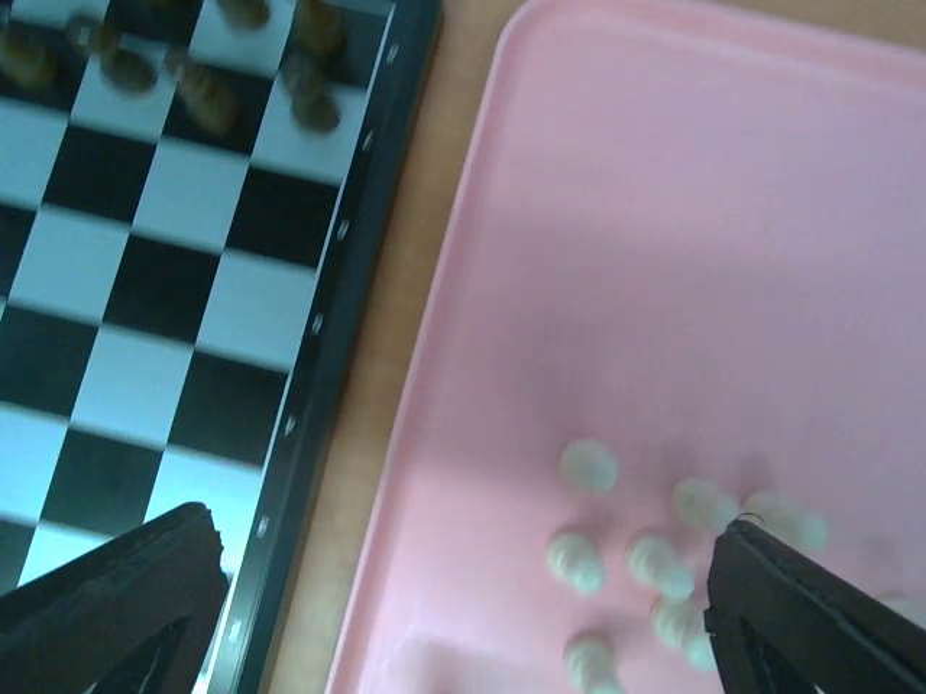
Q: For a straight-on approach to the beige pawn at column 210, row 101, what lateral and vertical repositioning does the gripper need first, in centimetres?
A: left 8.3; up 6.4
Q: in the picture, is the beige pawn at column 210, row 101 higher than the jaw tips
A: Yes
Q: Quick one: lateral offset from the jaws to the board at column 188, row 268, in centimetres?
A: left 9.2
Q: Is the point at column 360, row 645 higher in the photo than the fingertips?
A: No
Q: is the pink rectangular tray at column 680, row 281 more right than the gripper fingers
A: Yes
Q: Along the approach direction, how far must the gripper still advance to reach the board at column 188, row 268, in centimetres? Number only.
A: 10.2
